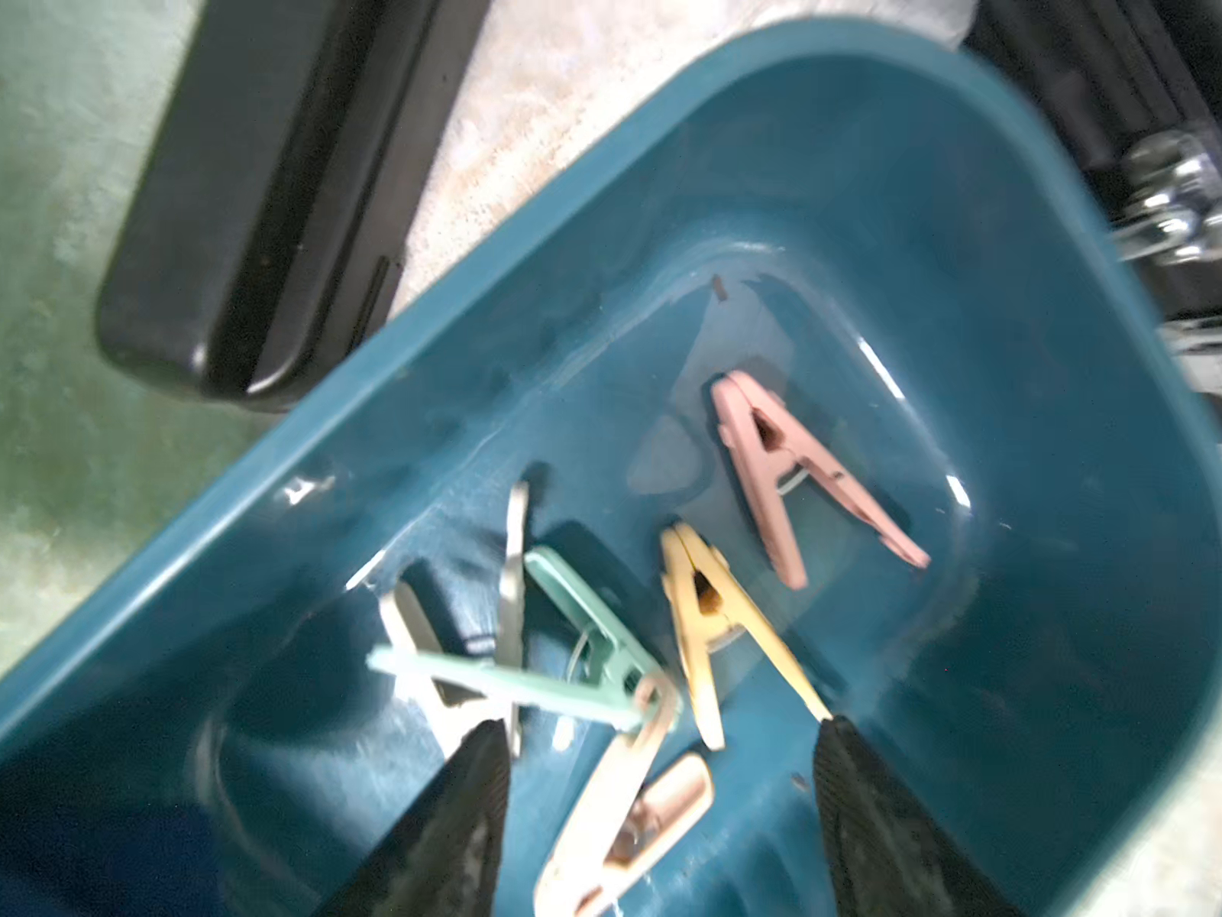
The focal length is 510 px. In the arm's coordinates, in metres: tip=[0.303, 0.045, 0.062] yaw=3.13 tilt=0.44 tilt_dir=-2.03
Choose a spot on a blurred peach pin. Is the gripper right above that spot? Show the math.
Blurred peach pin: pixel (629, 809)
Going straight down, the gripper lands at: (623, 644)
Offset right in the picture ≈ 0.003 m
Offset up in the picture ≈ -0.050 m
Picture right, in the arm's axes = (cos(yaw), sin(yaw)) = (cos(3.13), sin(3.13)) = (-1.000, 0.012)
Picture up, in the arm's axes = (-sin(yaw), cos(yaw)) = (-0.012, -1.000)
Move = offset right * picture right + offset up * picture up = 0.003 * (-1.000, 0.012) + (-0.050) * (-0.012, -1.000) = (-0.002, 0.050) m
New position = tip + move = (0.303, 0.045) + (-0.002, 0.050) = (0.301, 0.095) m
Length of the move = sqrt((-0.002)^2 + 0.050^2) = 0.050 m
Lined up (within 0.02 m)? 0.050 >= 0.02, so no
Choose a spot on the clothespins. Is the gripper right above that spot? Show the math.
Clothespins: pixel (707, 628)
Going straight down, the gripper lands at: (623, 644)
Offset right in the picture ≈ 0.024 m
Offset up in the picture ≈ 0.001 m
Picture right, in the arm's axes = (cos(yaw), sin(yaw)) = (cos(3.13), sin(3.13)) = (-1.000, 0.012)
Picture up, in the arm's axes = (-sin(yaw), cos(yaw)) = (-0.012, -1.000)
Move = offset right * picture right + offset up * picture up = 0.024 * (-1.000, 0.012) + 0.001 * (-0.012, -1.000) = (-0.024, -0.001) m
New position = tip + move = (0.303, 0.045) + (-0.024, -0.001) = (0.279, 0.044) m
Length of the move = sqrt((-0.024)^2 + (-0.001)^2) = 0.024 m
Lined up (within 0.02 m)? 0.024 >= 0.02, so no
